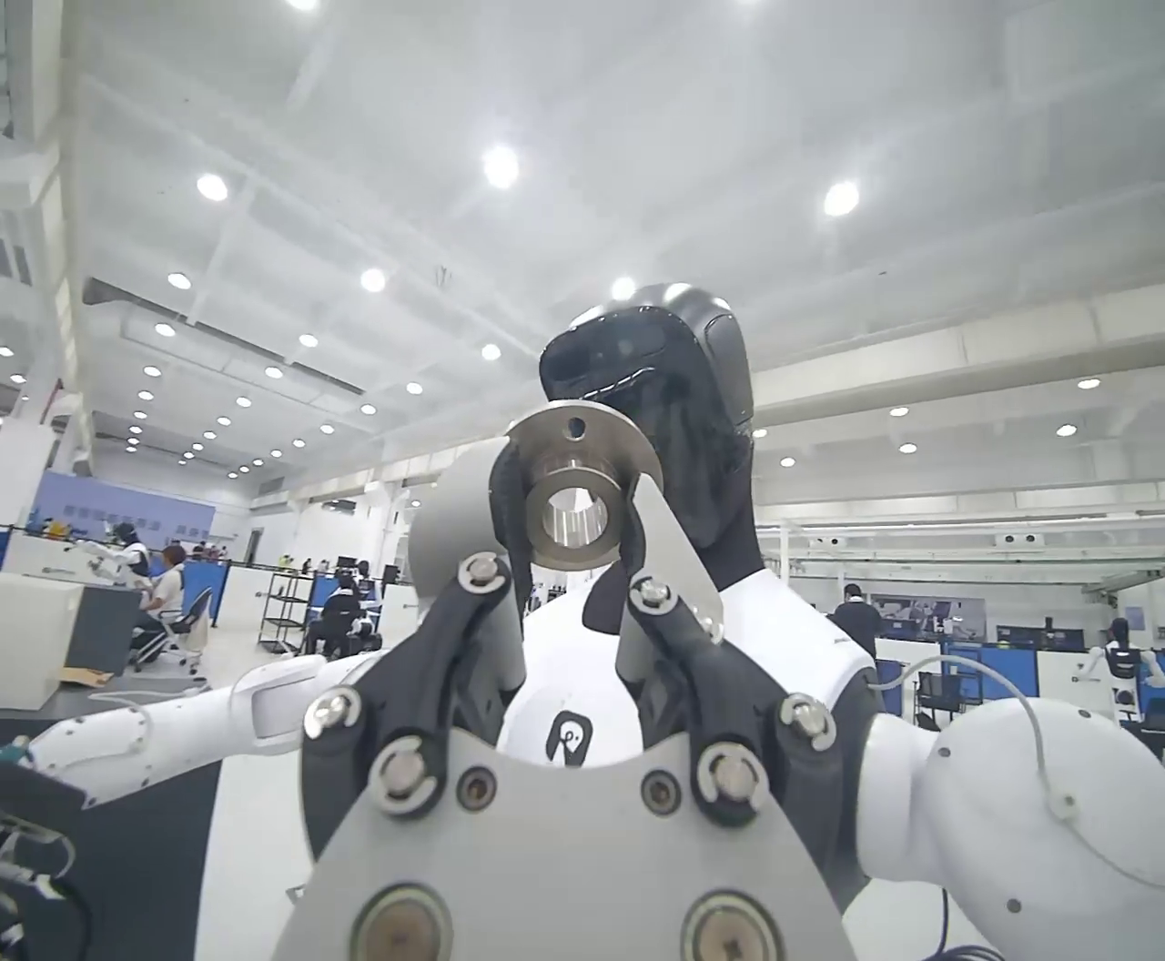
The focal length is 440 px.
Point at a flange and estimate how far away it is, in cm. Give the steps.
Pixel: (577, 456)
Edge pixels: (569, 400), (608, 562)
Apparent size = sqrt((608 - 569)**2 + (562 - 400)**2) = 167 px
Actual size ~ 5.4 cm
Depth = focal length * actual size / apparent size = 440 * 5.4 / 167 = 14.2 cm
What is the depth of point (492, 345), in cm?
676.1
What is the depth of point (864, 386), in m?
6.006
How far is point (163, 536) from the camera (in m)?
7.032
